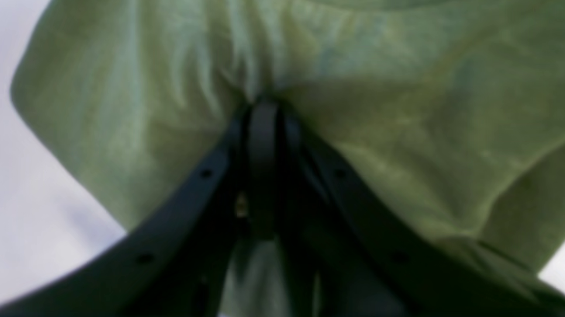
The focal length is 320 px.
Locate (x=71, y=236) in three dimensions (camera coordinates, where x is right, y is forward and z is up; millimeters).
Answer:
(-112, 169, -41)

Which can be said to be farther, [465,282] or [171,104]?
[171,104]

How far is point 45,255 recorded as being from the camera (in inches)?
6.77

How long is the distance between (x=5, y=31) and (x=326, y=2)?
0.185 meters

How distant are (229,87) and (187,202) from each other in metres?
0.061

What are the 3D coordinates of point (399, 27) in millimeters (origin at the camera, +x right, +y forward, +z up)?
(41, 111, 46)

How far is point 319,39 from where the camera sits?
115 mm

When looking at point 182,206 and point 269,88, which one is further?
point 269,88

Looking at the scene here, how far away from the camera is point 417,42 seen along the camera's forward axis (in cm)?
11.1

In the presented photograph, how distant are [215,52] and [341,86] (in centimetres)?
4.9

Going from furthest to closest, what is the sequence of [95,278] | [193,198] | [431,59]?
[431,59], [193,198], [95,278]

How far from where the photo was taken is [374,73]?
11.3 cm

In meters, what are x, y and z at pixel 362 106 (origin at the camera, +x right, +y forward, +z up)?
(0.029, 0.117, 0.019)

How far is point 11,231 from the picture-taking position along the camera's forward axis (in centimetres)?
17.6

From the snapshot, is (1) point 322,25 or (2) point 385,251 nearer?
(2) point 385,251

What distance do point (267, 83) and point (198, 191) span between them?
57 millimetres

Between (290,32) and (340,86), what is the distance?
2.7cm

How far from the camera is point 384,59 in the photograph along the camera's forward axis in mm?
112

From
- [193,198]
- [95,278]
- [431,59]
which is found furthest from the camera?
[431,59]

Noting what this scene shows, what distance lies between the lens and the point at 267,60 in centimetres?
11.7

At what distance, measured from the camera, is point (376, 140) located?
119mm

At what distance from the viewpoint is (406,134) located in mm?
118

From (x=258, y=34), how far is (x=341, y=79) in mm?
35
